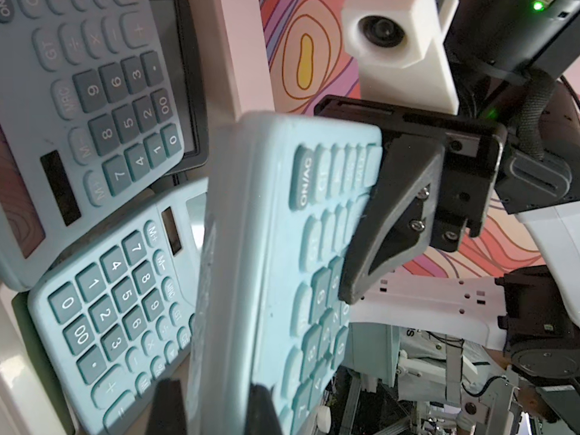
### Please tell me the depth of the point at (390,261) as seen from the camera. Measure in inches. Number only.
8.0

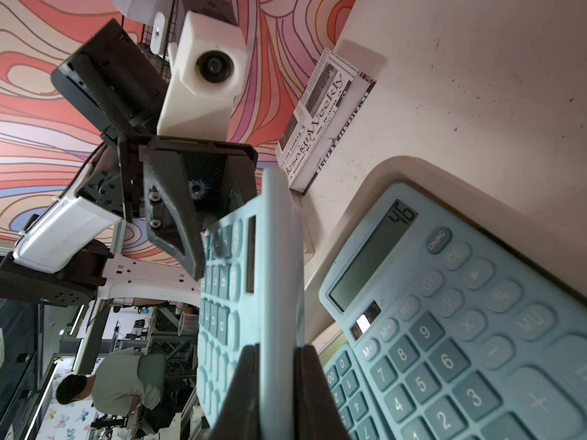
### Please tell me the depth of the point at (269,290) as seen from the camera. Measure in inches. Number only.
3.3

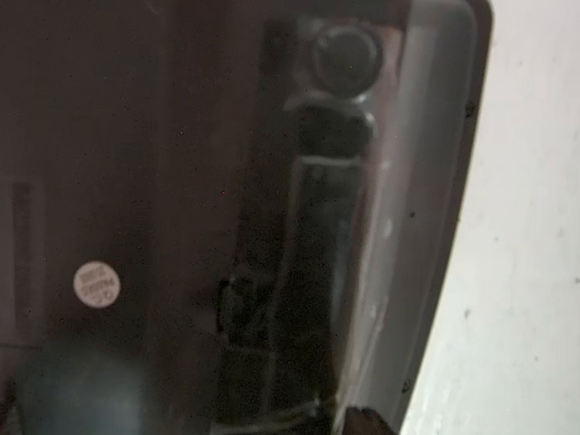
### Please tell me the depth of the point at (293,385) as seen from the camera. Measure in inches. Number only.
3.4

